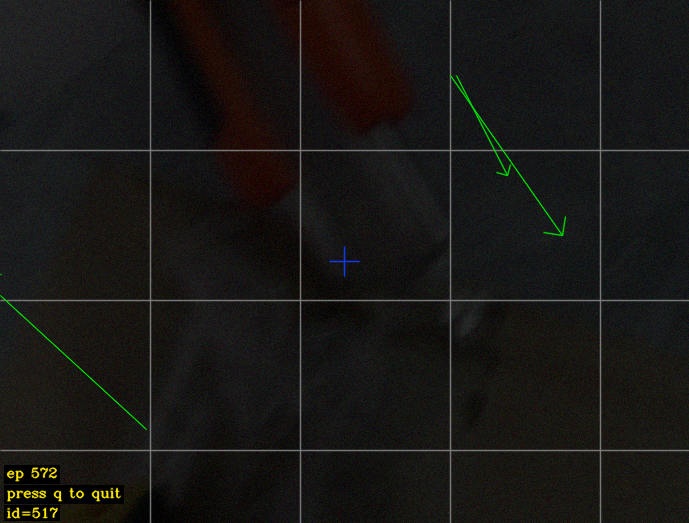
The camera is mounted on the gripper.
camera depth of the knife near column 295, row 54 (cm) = 8.4
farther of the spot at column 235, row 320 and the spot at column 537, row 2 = spot at column 537, row 2
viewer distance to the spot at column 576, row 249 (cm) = 24.2
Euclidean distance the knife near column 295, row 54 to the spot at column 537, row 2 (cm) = 26.1
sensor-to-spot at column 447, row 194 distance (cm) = 28.1
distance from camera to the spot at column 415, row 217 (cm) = 8.1
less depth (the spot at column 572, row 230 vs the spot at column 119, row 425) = spot at column 119, row 425
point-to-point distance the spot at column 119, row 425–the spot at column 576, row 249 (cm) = 19.7
